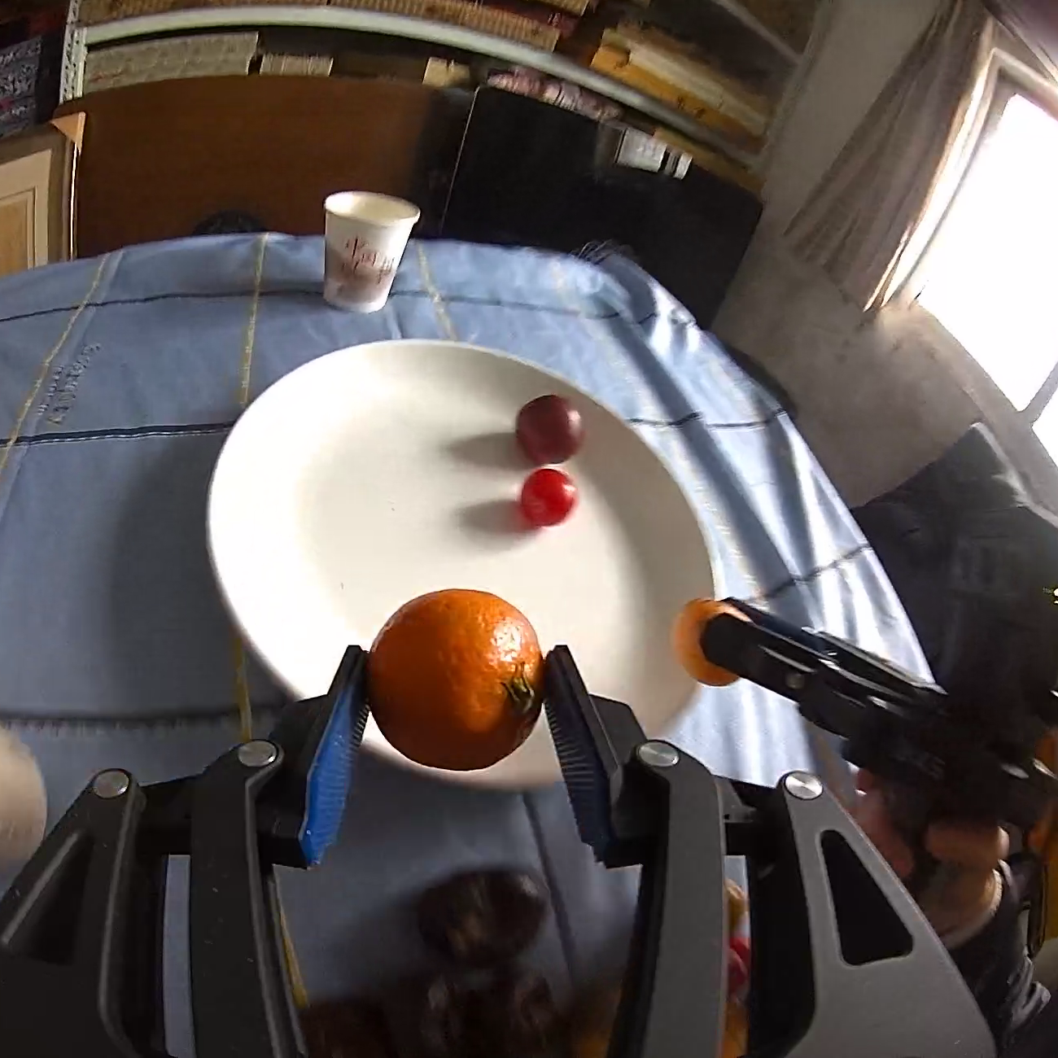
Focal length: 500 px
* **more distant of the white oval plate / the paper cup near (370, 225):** The paper cup
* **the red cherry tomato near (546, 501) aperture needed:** 3.0 cm
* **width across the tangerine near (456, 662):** 3.9 cm
